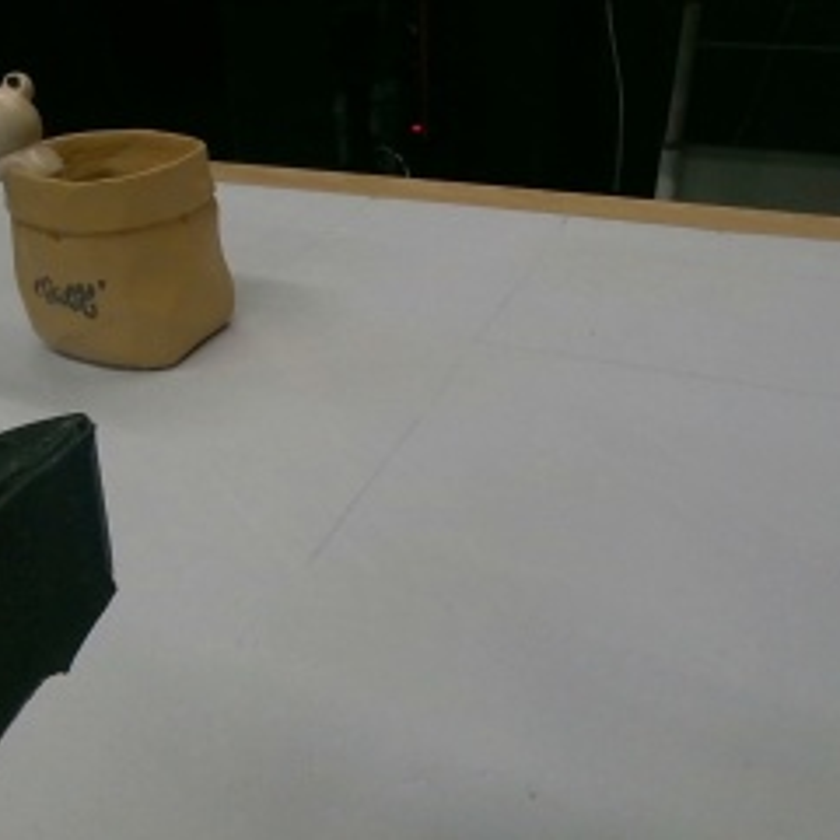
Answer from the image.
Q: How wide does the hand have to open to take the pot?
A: Approximately 0.079 m.
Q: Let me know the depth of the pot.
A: The depth is 0.272 m.
